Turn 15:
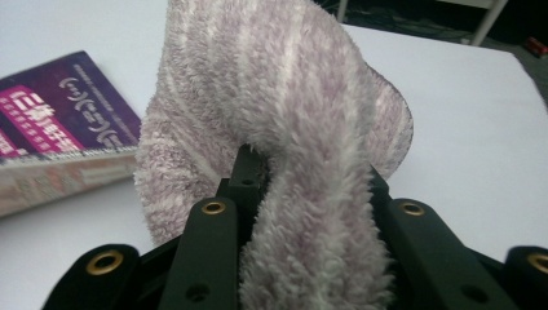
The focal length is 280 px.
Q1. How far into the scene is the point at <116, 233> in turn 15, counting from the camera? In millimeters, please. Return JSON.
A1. {"result_mm": 171}

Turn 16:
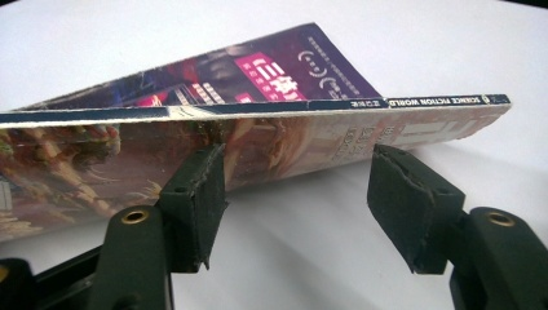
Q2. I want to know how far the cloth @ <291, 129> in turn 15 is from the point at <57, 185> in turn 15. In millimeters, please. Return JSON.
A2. {"result_mm": 160}

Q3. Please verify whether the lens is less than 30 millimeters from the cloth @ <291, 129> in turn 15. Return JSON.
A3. {"result": false}

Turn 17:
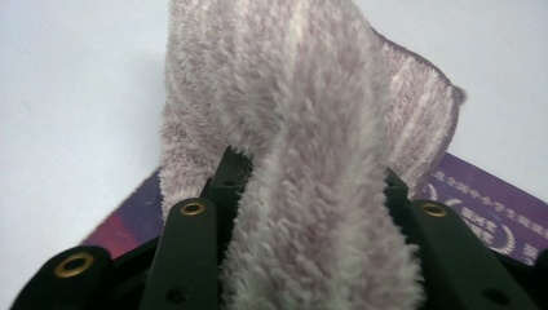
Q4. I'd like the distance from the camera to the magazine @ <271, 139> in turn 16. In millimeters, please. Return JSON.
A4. {"result_mm": 100}

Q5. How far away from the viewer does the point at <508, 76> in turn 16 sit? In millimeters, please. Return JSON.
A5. {"result_mm": 219}

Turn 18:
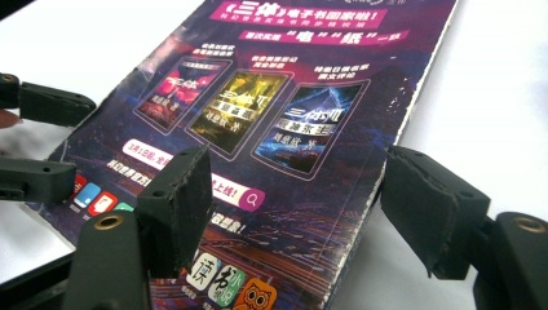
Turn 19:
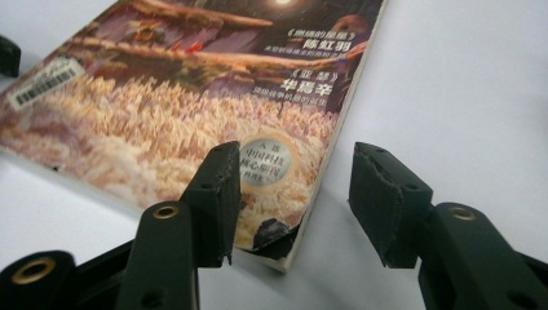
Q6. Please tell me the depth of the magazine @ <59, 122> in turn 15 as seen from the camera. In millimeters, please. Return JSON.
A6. {"result_mm": 219}

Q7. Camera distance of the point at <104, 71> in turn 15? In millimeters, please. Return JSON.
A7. {"result_mm": 276}

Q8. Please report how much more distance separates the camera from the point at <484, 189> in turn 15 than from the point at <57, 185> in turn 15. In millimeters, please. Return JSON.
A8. {"result_mm": 36}

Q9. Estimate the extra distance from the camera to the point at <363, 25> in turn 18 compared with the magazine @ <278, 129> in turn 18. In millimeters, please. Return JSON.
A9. {"result_mm": 37}

